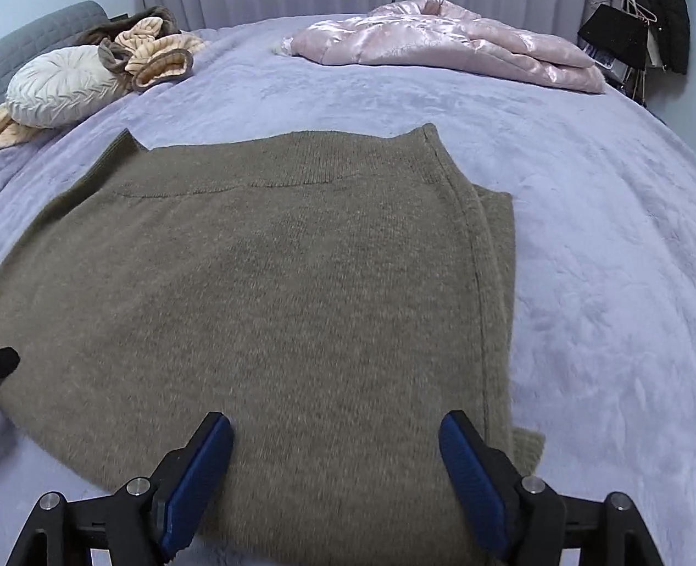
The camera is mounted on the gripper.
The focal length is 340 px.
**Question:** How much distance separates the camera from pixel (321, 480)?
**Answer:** Approximately 10.2 centimetres

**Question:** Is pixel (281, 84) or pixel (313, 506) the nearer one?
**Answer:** Pixel (313, 506)

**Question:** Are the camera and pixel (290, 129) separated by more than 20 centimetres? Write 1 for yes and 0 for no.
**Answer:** 1

